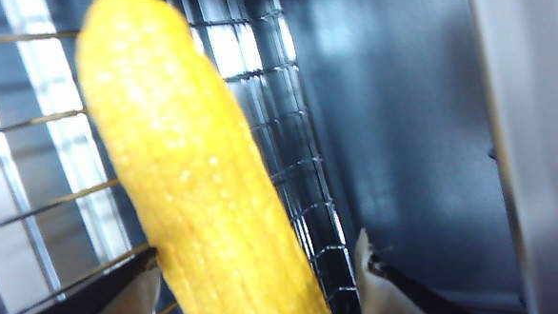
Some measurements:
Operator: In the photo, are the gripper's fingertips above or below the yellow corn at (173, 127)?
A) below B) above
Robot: A) below
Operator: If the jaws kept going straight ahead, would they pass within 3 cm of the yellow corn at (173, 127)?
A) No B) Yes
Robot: A) No
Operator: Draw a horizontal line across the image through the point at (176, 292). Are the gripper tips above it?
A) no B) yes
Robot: B) yes
